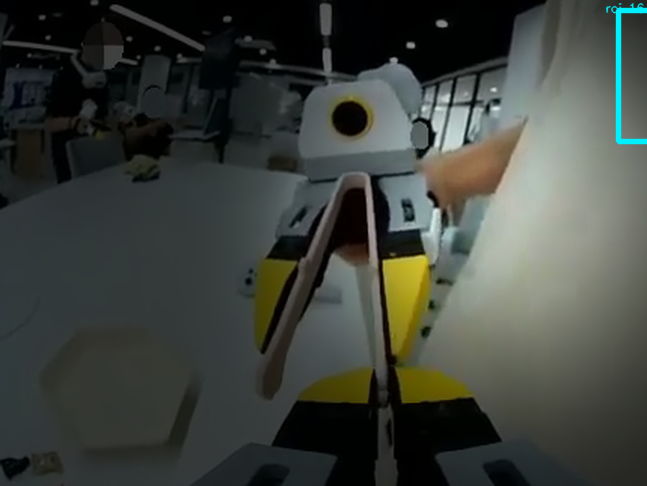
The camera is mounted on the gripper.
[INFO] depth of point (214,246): 0.754 m
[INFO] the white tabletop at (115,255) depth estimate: 0.612 m
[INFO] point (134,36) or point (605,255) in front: Point (605,255)
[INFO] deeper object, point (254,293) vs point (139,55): Point (139,55)
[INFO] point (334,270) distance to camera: 0.737 m
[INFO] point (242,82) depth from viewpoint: 5.102 m
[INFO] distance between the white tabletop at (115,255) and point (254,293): 0.349 m
